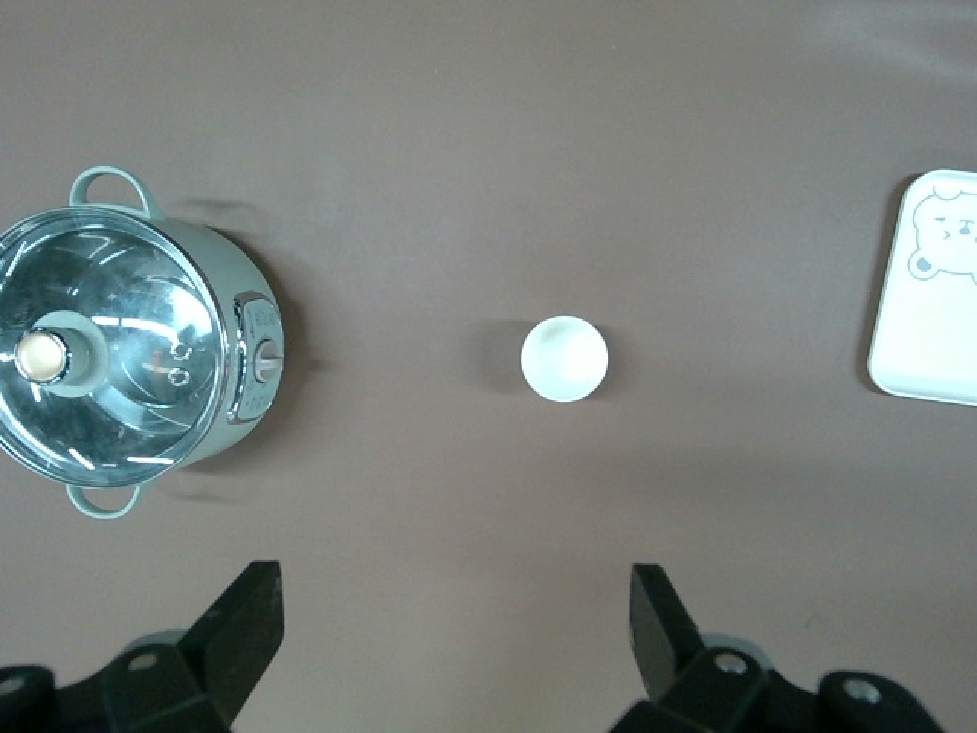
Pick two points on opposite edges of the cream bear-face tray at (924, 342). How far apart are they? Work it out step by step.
Real span ≈ 21.7 cm
Edge pixels: (922, 176), (922, 397)
Span in the image = 397 − 176 = 221 px
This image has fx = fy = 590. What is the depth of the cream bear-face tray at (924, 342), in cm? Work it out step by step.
Depth = focal length × real span / span in the image = 590 × 21.7 / 221 = 57.9 cm
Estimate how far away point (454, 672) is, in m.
0.661
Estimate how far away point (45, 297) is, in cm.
52.0
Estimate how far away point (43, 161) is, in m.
0.620
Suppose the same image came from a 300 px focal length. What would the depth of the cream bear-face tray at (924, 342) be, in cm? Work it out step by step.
Depth = focal length × real span / span in the image = 300 × 21.7 / 221 = 29.5 cm
